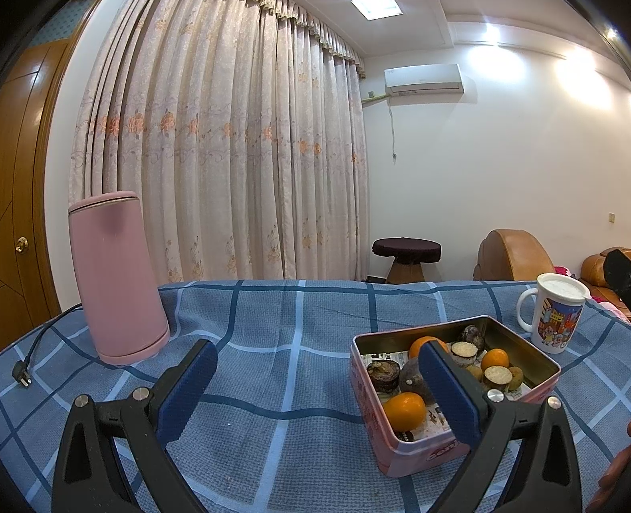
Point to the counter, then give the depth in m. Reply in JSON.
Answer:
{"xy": [274, 316], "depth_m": 0.347}

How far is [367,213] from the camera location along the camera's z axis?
2.550 metres

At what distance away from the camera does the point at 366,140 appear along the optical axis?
247.4 cm

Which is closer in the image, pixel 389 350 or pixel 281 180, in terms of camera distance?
pixel 389 350

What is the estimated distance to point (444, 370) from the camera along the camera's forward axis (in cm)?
7.9

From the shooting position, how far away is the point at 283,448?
155mm

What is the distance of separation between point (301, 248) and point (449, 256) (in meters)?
1.552

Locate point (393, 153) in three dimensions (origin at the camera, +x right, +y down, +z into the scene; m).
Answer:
(0.817, -1.103, 2.354)

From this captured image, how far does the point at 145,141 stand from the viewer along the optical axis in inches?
31.73

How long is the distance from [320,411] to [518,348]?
0.240 metres

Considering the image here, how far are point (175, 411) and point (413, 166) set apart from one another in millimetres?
2640

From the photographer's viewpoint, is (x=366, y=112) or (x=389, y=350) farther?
(x=366, y=112)

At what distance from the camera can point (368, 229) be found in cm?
268.3

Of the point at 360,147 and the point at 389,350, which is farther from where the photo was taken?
the point at 360,147

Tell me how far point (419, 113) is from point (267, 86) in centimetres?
166.4

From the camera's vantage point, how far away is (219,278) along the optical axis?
48.14 inches

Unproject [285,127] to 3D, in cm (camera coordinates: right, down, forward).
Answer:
(-19.3, -83.4, 142.5)

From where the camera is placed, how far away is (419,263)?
79.81 inches
